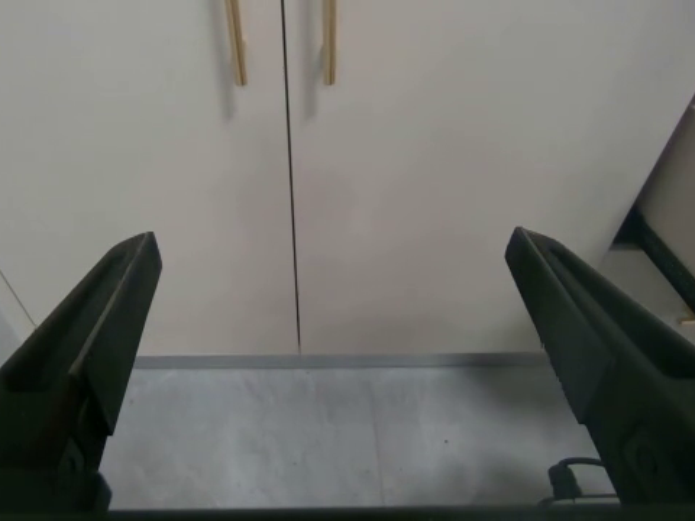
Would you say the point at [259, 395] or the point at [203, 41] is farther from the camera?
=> The point at [259, 395]
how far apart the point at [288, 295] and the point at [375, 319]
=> About 0.135 metres
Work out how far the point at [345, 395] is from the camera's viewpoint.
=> About 0.797 metres
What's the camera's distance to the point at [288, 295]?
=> About 0.643 metres
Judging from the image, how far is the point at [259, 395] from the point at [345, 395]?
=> About 0.144 metres
